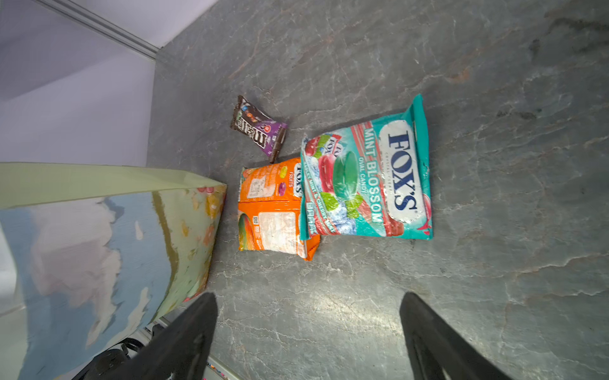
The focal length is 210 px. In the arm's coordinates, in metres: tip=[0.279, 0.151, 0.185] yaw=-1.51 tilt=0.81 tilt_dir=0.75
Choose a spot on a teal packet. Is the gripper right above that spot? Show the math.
Teal packet: at (364, 162)
Spot straight below the gripper: (393, 253)
Offset right in the picture ~ -0.018 m
Offset up in the picture ~ 0.090 m
Picture right, in the arm's axes = (cos(yaw), sin(yaw)) = (cos(-1.51), sin(-1.51)) = (0.061, -0.998)
Picture up, in the arm's axes = (-sin(yaw), cos(yaw)) = (0.998, 0.061)
Move = offset right * picture right + offset up * picture up = -0.018 * (0.061, -0.998) + 0.090 * (0.998, 0.061) = (0.089, 0.023) m
Goal = tip + move = (0.279, 0.151) + (0.089, 0.023) = (0.368, 0.174) m
Distance to move = sqrt(0.089**2 + 0.023**2) = 0.092 m
Lined up (within 0.02 m)? 0.092 >= 0.02, so no
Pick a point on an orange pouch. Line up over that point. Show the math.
Orange pouch: at (271, 186)
Spot straight below the gripper: (393, 253)
Offset right in the picture ~ -0.152 m
Offset up in the picture ~ 0.075 m
Picture right, in the arm's axes = (cos(yaw), sin(yaw)) = (cos(-1.51), sin(-1.51)) = (0.061, -0.998)
Picture up, in the arm's axes = (-sin(yaw), cos(yaw)) = (0.998, 0.061)
Move = offset right * picture right + offset up * picture up = -0.152 * (0.061, -0.998) + 0.075 * (0.998, 0.061) = (0.066, 0.156) m
Goal = tip + move = (0.279, 0.151) + (0.066, 0.156) = (0.345, 0.307) m
Distance to move = sqrt(0.066**2 + 0.156**2) = 0.169 m
Lined up already (within 0.02 m)? 0.169 >= 0.02, so no
